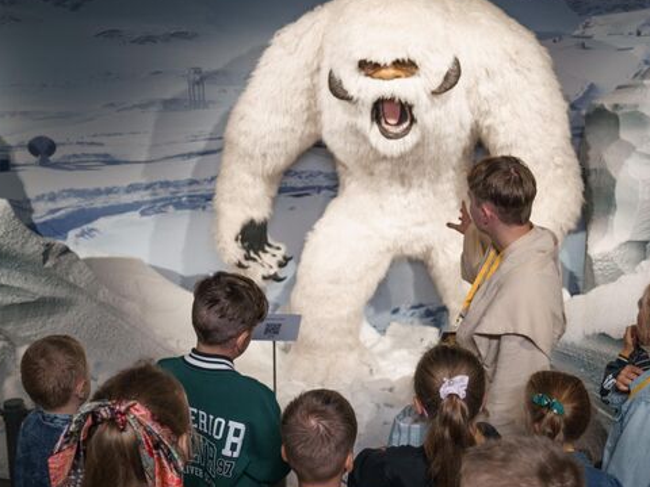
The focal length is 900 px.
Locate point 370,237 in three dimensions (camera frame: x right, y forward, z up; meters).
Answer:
(0.17, 3.43, 0.02)

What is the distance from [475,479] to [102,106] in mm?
2781

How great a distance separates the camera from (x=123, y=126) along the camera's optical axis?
372cm

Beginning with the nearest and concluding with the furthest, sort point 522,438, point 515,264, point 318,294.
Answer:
1. point 522,438
2. point 515,264
3. point 318,294

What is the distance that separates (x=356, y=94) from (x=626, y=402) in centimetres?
153

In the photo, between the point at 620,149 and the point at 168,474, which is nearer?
the point at 168,474

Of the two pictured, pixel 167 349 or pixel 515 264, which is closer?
pixel 515 264

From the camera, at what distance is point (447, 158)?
337cm

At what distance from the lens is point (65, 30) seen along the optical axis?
3.71 m

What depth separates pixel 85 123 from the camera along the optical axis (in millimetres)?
3734

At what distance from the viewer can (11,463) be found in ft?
11.1

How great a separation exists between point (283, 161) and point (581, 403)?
1895mm

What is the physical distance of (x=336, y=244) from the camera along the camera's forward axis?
345 cm

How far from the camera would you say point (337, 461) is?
67.9 inches

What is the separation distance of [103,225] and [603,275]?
2058 millimetres

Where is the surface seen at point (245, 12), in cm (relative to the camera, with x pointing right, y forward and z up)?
(-32, 364, 94)

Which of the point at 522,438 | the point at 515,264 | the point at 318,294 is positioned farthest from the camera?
the point at 318,294

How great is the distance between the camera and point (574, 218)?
3.36 metres

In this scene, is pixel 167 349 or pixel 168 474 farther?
pixel 167 349

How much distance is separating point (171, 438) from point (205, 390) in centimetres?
34

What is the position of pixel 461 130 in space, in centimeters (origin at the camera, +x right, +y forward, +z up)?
(51, 331, 42)

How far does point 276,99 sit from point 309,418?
6.44ft

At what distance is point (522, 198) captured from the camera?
2.17m
